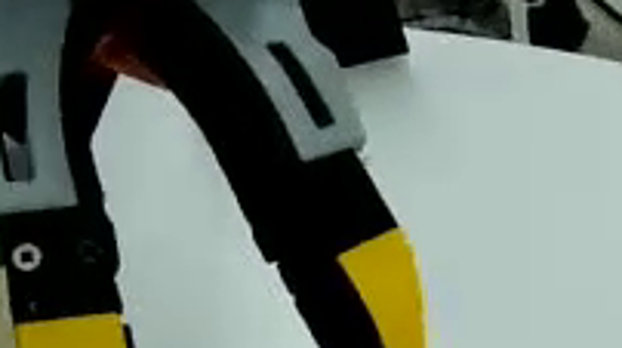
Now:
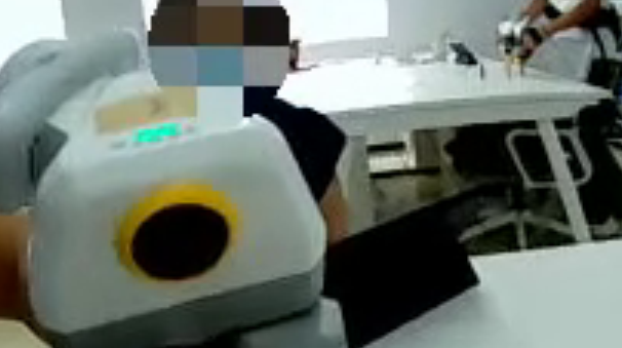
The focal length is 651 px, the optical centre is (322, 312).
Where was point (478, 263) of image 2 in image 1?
[412, 34]
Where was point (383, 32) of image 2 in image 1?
out of view
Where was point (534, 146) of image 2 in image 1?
out of view
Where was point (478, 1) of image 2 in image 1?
out of view
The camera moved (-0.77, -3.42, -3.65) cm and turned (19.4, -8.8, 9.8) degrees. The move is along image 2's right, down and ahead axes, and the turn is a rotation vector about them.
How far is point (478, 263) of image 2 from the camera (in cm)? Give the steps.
In image 1: (412, 34)
Lens distortion: too large to triangulate
Depth by eye ≈ 76.4 cm
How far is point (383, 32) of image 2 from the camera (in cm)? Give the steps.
In image 1: out of view, so can't triangulate
Depth by eye ≈ 424.1 cm
